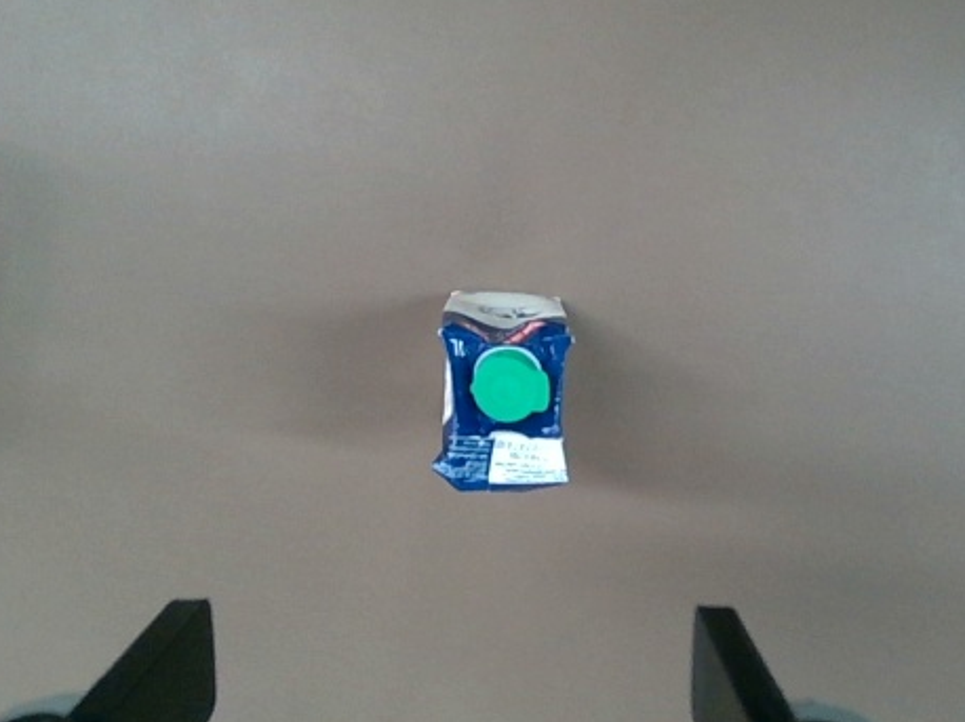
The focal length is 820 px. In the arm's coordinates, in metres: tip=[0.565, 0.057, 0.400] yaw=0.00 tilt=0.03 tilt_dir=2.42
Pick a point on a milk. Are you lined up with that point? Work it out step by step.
Milk: pixel (506, 422)
Spot straight below the gripper: (496, 417)
Error right in the image ~ 0.005 m
Error up in the image ~ -0.002 m
Image right, in the arm's axes = (cos(yaw), sin(yaw)) = (cos(0.00), sin(0.00)) = (1.000, 0.000)
Image up, in the arm's axes = (-sin(yaw), cos(yaw)) = (0.000, 1.000)
Move = error right * image right + error up * image up = 0.005 * (1.000, 0.000) + (-0.002) * (0.000, 1.000) = (0.005, -0.002) m
Target = tip + move = (0.565, 0.057) + (0.005, -0.002) = (0.570, 0.055) m
Distance to move = sqrt(0.005**2 + (-0.002)**2) = 0.005 m
Lined up (within 0.02 m)? 0.005 < 0.02, so yes
